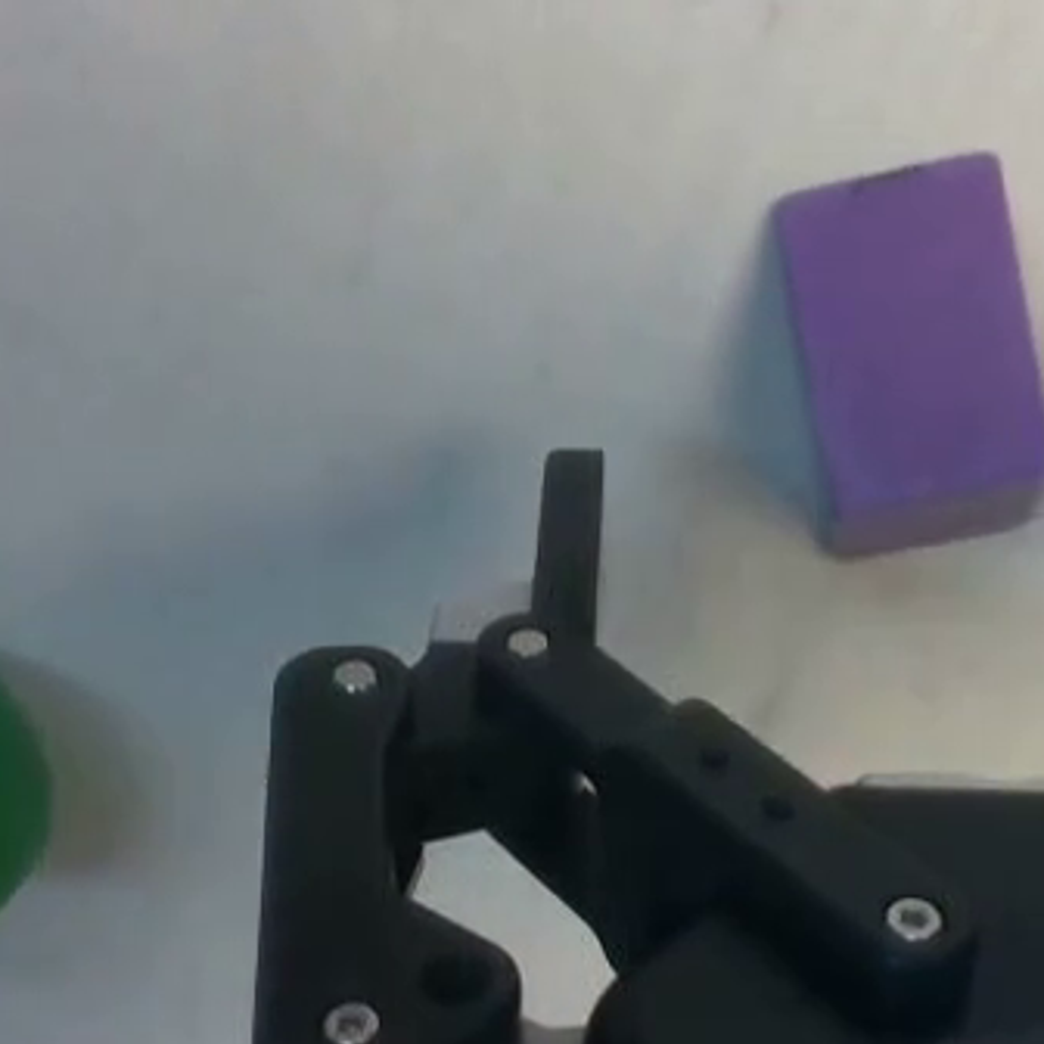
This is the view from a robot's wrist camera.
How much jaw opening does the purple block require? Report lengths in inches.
approximately 1.1 inches
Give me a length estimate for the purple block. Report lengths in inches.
approximately 2.0 inches
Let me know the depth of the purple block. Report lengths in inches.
approximately 9.3 inches
